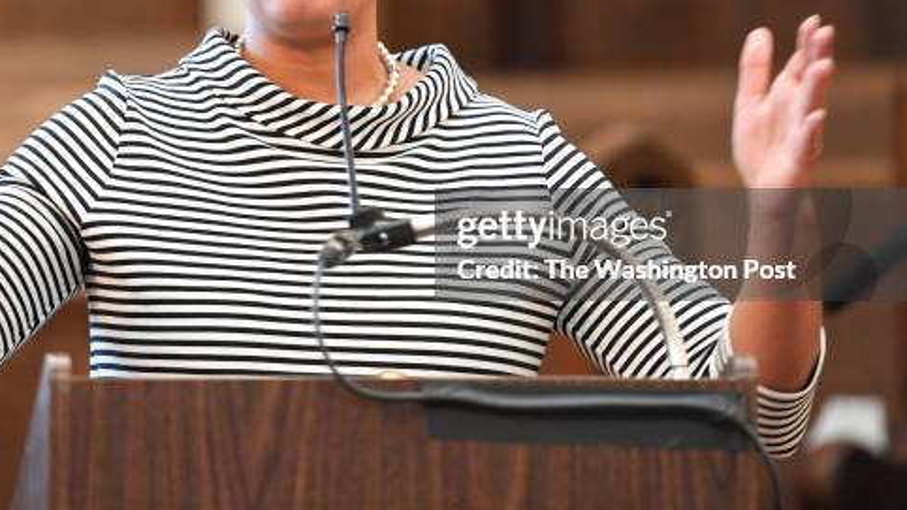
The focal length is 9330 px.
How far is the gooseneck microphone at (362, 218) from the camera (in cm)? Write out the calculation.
Edge pixels: (346, 14), (329, 268)
Physical size parallel to the image plane ≈ 18.0 cm
Size in pixels = √((346 − 329)² + (268 − 14)²) = 255 px
Distance from the camera = focal length × physical size ÷ size in pixels = 9330 × 18.0 ÷ 255 = 658.6 cm
